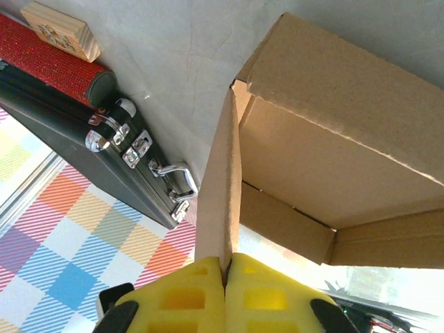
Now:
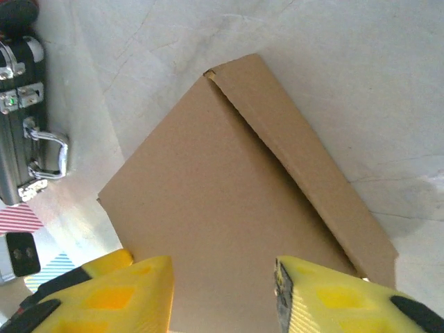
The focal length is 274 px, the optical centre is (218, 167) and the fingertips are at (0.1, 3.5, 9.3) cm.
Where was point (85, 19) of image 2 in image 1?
[147, 61]
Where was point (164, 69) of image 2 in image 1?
[232, 68]
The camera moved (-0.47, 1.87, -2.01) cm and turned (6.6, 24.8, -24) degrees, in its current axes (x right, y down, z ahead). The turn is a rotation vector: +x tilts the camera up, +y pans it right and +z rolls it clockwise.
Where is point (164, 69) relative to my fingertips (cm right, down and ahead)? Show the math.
In image 1: (232, 68)
Lens distortion: small
With the camera's turn undone = (232, 68) rotated by (-6.6, -24.8, 24) degrees = (148, 88)
Parallax in y = 88 − 69 = 19 px
Pixels from centre = 88 − 167 = -79 px
Depth = (focal length × move down − pixels from centre × move ahead) ÷ parallax = (274 × 1.87 − (-79) × (-2.01)) ÷ 19 = (512.38 − 158.79) ÷ 19 = 353.59 ÷ 19 = 18.6 cm
Right of the camera = (x − centre x) × depth ÷ focal length = (164 − 218) × 18.6 ÷ 274 = -3.7 cm
Down from the camera = (y − centre y) × depth ÷ focal length = (69 − 167) × 18.6 ÷ 274 = -6.7 cm
From the fingertips = (right, down, depth) − fingertips = (-3.7, -6.7, 18.6) − (0.1, 3.5, 9.3) = (-3.8, -10.2, 9.3) cm
Would closing now pinch that exact spot? no
